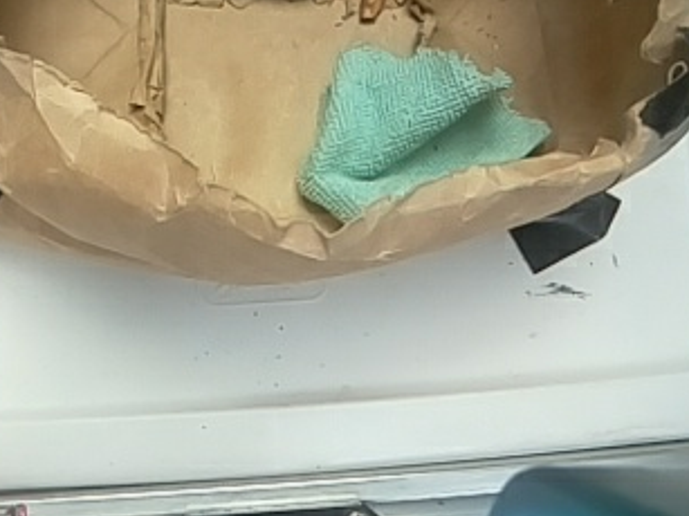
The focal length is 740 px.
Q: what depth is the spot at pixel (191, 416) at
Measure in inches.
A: 11.2
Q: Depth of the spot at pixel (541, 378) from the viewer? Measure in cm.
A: 31.4
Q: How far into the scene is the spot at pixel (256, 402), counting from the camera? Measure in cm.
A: 29.1
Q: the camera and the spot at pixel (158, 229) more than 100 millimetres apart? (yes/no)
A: yes
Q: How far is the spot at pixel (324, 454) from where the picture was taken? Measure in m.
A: 0.292
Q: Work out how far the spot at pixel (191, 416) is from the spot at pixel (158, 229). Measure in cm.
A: 13.1
